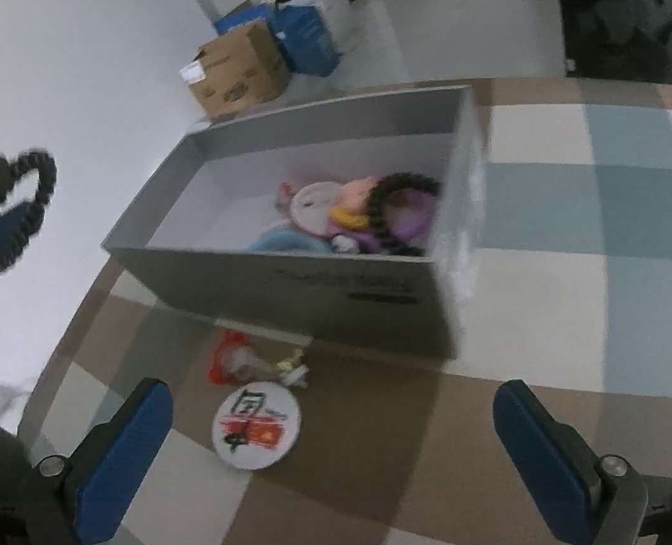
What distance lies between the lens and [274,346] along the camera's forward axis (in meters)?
0.18

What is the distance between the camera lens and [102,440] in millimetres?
71

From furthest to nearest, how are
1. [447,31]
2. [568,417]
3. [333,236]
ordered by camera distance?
[447,31] → [333,236] → [568,417]

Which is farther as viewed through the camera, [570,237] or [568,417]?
[570,237]

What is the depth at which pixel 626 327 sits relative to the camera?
120 millimetres

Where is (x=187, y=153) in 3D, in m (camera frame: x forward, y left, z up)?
(0.233, 0.097, 0.078)

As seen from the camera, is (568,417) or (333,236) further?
(333,236)

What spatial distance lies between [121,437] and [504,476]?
118mm

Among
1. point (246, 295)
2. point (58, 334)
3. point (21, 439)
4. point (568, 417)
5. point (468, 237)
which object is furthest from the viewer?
point (58, 334)

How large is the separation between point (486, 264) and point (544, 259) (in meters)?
0.03

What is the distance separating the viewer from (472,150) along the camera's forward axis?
0.15m

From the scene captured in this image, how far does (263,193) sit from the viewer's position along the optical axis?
253mm

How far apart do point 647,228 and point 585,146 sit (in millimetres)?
66

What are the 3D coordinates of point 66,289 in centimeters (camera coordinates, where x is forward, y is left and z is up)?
(88.2, 74.1, -4.8)

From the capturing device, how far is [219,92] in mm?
1049

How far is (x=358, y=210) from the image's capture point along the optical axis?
0.18 metres

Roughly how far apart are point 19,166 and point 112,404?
0.15 m

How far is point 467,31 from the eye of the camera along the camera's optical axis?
3.987ft

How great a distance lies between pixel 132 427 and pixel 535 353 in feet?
0.45

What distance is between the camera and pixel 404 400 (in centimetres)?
14.4

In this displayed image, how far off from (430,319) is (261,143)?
5.93 inches

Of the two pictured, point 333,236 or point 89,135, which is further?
point 89,135

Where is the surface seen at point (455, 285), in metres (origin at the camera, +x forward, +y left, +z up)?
(0.125, -0.040, -0.004)
